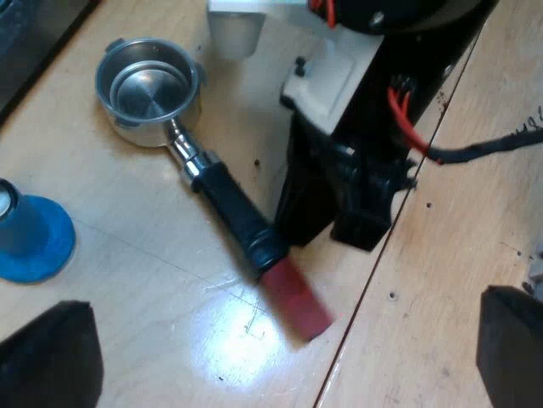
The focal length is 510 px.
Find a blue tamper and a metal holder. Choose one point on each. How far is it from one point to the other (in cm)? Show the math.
Blue tamper: pixel (30, 238), depth ≈ 26.7 cm
Metal holder: pixel (148, 85), depth ≈ 32.5 cm
Difference in the image plane ≈ 10.5 cm
Depth difference = 32.5 − 26.7 = 5.8 cm
Total distance = √(difference in the image plane² + depth difference²) = √(10.5² + 5.8²) = 12.0 cm
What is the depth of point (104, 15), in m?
0.358
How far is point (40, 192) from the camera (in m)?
0.311
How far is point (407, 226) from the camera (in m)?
0.346
